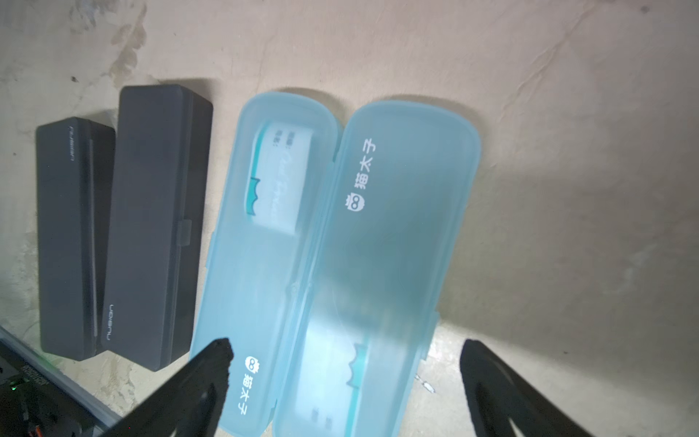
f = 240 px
How far off is the outer teal case @ column 393, row 246 from whoever took this picture?
1) 5.4cm 2) 3.4cm 3) 8.6cm 4) 13.6cm

4

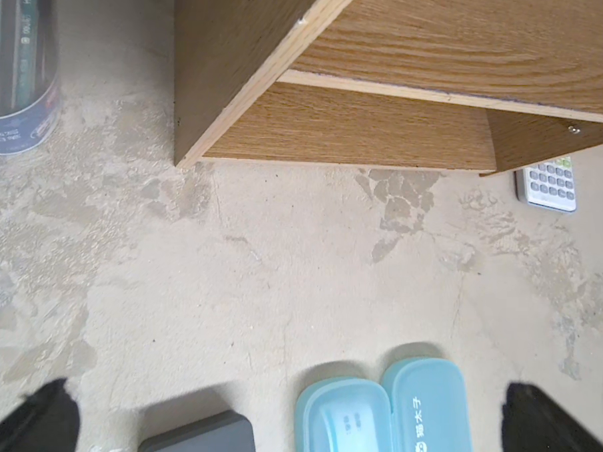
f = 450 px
How far off is the point at column 32, row 326 from whoever took this picture?
1) 27.8cm 2) 45.7cm

1

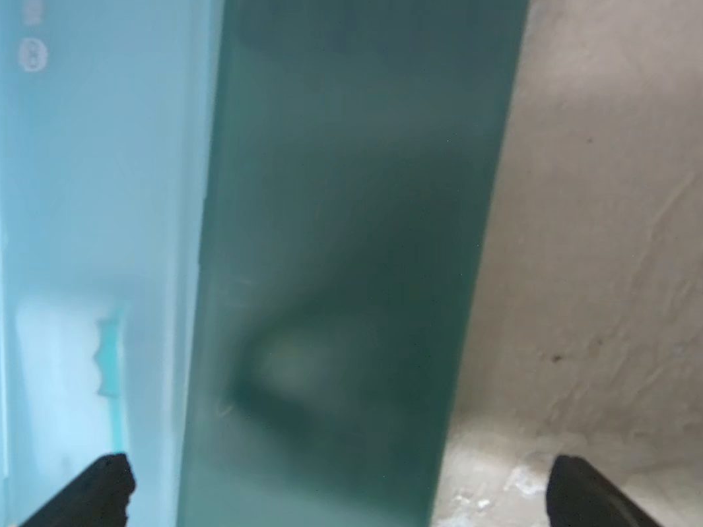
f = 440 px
How far off is the green case @ column 363, row 225 from whoever took this picture?
1) 3.5cm 2) 7.5cm 3) 11.1cm 4) 5.1cm

3

